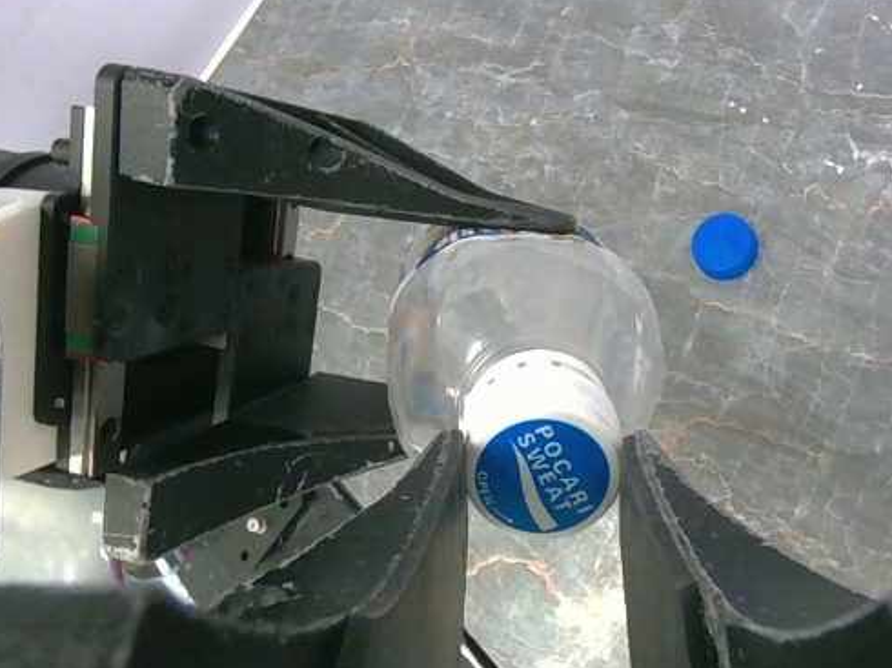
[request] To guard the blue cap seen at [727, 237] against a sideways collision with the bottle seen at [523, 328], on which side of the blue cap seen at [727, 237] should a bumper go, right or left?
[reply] left
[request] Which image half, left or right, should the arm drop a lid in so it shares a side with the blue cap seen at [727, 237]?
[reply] right
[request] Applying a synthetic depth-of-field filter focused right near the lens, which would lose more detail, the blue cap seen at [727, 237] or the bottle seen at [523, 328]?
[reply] the blue cap
